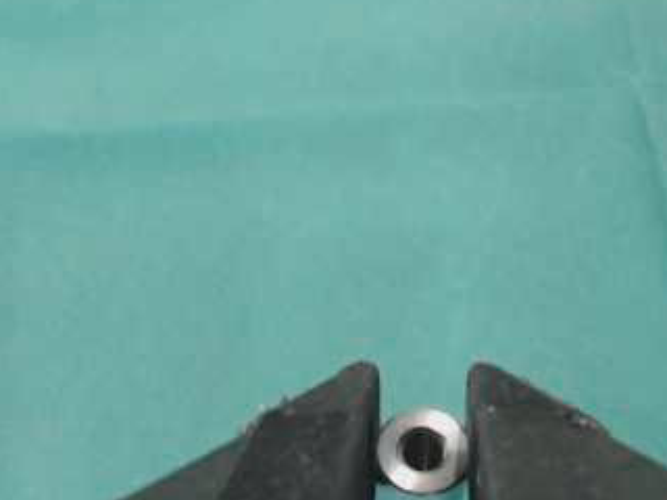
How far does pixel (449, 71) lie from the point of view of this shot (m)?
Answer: 0.362 m
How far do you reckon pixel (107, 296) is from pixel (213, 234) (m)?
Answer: 0.030 m
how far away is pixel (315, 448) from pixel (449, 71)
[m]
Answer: 0.252 m
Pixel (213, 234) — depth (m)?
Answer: 0.332 m
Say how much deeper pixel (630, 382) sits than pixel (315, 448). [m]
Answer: 0.183 m
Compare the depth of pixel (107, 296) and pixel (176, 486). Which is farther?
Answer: pixel (107, 296)
